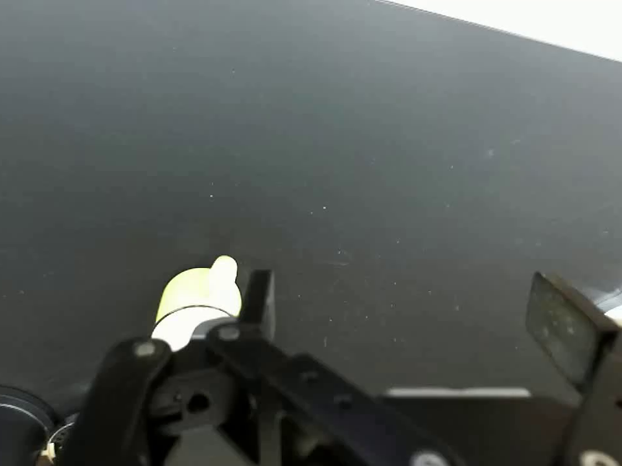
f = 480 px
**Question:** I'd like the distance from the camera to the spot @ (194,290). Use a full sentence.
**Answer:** The spot @ (194,290) sits 47.8 centimetres from the camera.

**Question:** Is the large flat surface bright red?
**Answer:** No, it's dark.

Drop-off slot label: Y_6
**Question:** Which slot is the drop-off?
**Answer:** Slot Y_6

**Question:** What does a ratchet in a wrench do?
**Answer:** It lets the wrench turn a fastener one way and swing back freely the other way.

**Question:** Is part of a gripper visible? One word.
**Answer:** Yes

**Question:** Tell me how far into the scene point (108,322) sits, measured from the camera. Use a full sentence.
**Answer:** The camera depth at point (108,322) is 53.6 centimetres.

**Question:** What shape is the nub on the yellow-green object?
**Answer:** It is a short stub with a rounded end.

